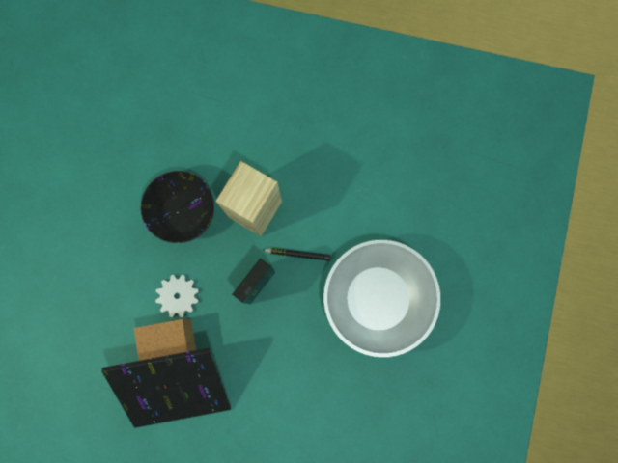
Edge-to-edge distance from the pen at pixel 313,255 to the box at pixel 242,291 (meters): 0.015 metres
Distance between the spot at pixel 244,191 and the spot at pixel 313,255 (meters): 0.151 metres
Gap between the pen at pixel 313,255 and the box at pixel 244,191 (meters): 0.017 metres
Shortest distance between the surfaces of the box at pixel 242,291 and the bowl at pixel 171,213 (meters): 0.081 metres
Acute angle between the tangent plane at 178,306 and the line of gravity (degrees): 90 deg
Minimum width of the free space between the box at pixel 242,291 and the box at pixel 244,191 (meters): 0.037 metres
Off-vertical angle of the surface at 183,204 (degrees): 90 deg
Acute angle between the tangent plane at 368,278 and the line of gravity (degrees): 90 deg
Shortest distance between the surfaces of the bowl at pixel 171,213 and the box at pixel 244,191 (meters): 0.014 metres
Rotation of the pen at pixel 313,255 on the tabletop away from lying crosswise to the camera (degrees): 7 deg
